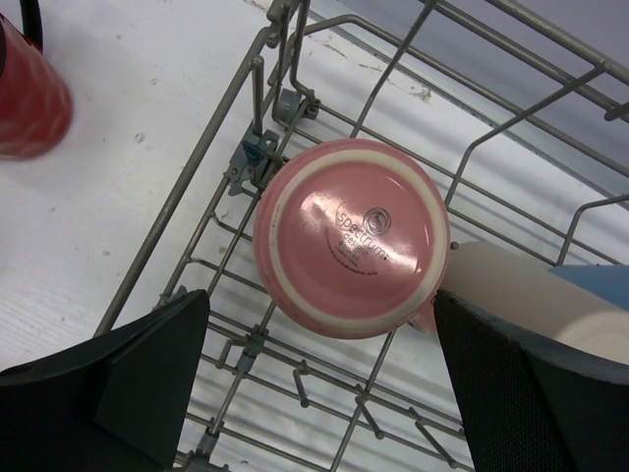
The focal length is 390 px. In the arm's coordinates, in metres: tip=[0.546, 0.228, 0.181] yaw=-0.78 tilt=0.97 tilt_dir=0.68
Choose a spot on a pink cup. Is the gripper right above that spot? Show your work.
Pink cup: pixel (351, 236)
Spot straight below the gripper: (316, 287)
Gap right in the image ≈ 0.014 m
Gap up in the image ≈ 0.021 m
Image right, in the arm's axes = (cos(yaw), sin(yaw)) = (cos(-0.78), sin(-0.78)) = (0.711, -0.703)
Image up, in the arm's axes = (-sin(yaw), cos(yaw)) = (0.703, 0.711)
Move = gap right * image right + gap up * image up = 0.014 * (0.711, -0.703) + 0.021 * (0.703, 0.711) = (0.025, 0.005) m
New position = tip + move = (0.546, 0.228) + (0.025, 0.005) = (0.571, 0.233) m
Distance to move = sqrt(0.025^2 + 0.005^2) = 0.025 m
Lined up (within 0.02 m)? 0.025 >= 0.02, so no
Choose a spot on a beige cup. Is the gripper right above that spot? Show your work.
Beige cup: pixel (510, 285)
Spot straight below the gripper: (316, 287)
Gap right in the image ≈ 0.110 m
Gap up in the image ≈ -0.001 m
Image right, in the arm's axes = (cos(yaw), sin(yaw)) = (cos(-0.78), sin(-0.78)) = (0.711, -0.703)
Image up, in the arm's axes = (-sin(yaw), cos(yaw)) = (0.703, 0.711)
Move = gap right * image right + gap up * image up = 0.110 * (0.711, -0.703) + (-0.001) * (0.703, 0.711) = (0.078, -0.078) m
New position = tip + move = (0.546, 0.228) + (0.078, -0.078) = (0.624, 0.150) m
Distance to move = sqrt(0.078^2 + (-0.078)^2) = 0.110 m
Lined up (within 0.02 m)? 0.110 >= 0.02, so no
